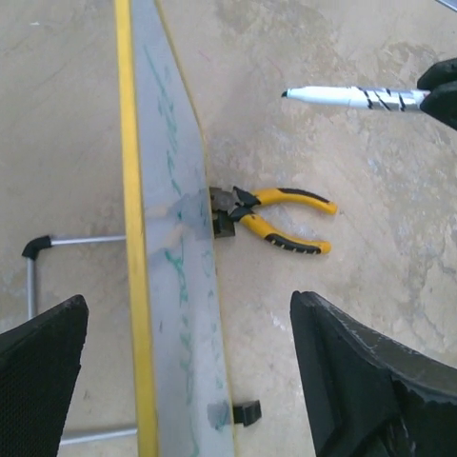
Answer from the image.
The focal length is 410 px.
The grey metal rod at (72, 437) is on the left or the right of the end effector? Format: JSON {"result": "left"}
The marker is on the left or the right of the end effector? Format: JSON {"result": "right"}
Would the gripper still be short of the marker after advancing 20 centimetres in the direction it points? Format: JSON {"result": false}
